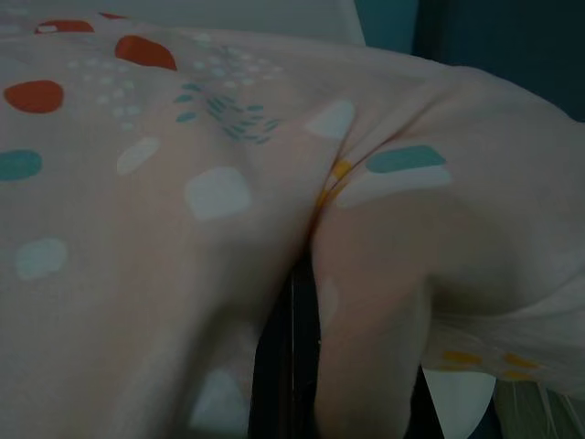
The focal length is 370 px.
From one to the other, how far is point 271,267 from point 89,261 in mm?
41

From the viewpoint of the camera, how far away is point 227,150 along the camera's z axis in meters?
0.10

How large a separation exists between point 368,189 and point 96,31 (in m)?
0.12

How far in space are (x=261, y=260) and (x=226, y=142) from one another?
0.120ft

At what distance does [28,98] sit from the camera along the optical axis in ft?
0.36

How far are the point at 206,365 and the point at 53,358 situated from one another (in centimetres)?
2.9

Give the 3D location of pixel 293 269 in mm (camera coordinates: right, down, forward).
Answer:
(0, 12, 83)

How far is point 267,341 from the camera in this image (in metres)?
0.07

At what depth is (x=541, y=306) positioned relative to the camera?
3.08 inches

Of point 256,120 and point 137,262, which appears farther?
point 256,120

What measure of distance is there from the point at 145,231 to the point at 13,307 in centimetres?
2.9

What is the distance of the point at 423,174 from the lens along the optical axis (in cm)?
9.0

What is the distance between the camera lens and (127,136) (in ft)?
0.34

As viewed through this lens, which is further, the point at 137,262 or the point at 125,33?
the point at 125,33

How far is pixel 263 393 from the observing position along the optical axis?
63 mm

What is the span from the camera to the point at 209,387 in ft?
0.25

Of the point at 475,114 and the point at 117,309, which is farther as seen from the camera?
the point at 475,114

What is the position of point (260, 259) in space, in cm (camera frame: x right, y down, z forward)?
(-0.7, 1.0, 8.0)

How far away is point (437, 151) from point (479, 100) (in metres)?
0.04

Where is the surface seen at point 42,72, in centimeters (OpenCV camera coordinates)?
(-7.9, -4.5, 11.7)

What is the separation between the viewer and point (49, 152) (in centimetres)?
10.0
